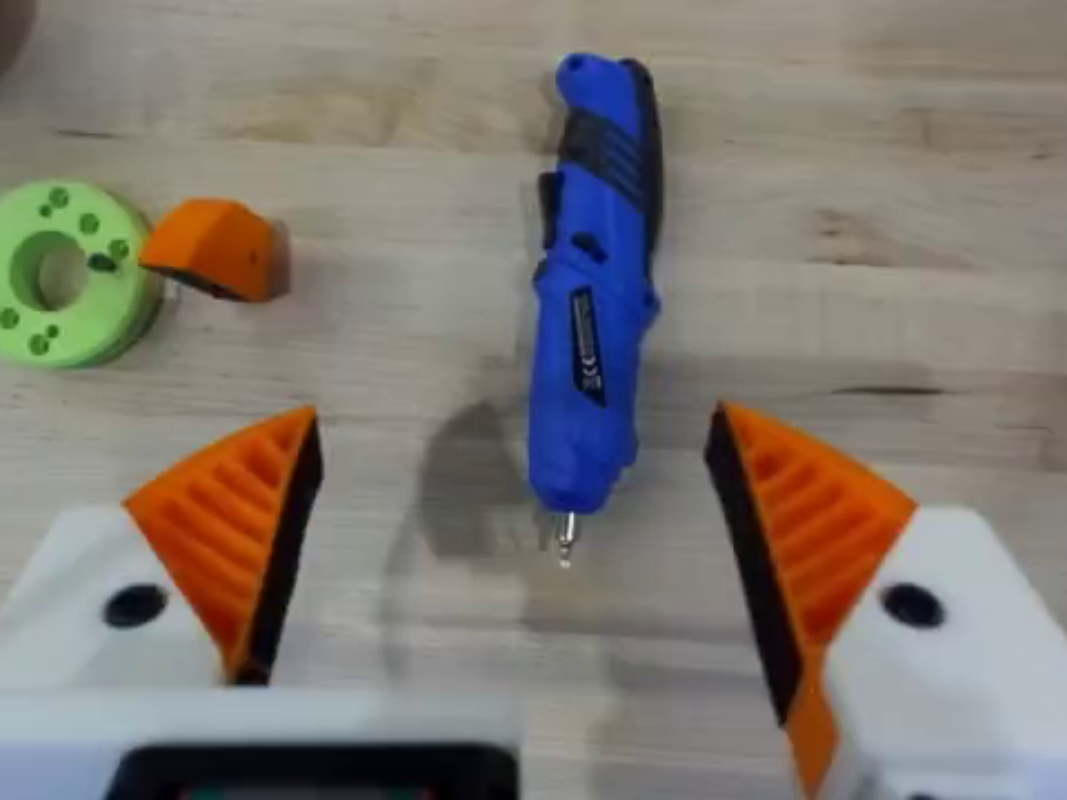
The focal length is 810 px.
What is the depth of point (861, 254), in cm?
38.6
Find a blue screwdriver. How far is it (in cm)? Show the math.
Pixel: (599, 196)
Opposite edges: (588, 513), (606, 57)
Span in the image = √((606 - 588)² + (513 - 57)²) = 456 px
Physical span ≈ 20.0 cm
Depth = focal length · physical span / span in the image = 810 · 20.0 / 456 = 35.5 cm
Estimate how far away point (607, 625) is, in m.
0.381
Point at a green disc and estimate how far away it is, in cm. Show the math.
Pixel: (52, 214)
Opposite edges: (62, 183), (62, 365)
Span in the image = 365 - 183 = 182 px
Physical span ≈ 8.7 cm
Depth = focal length · physical span / span in the image = 810 · 8.7 / 182 = 38.7 cm
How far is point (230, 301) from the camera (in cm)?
39.4
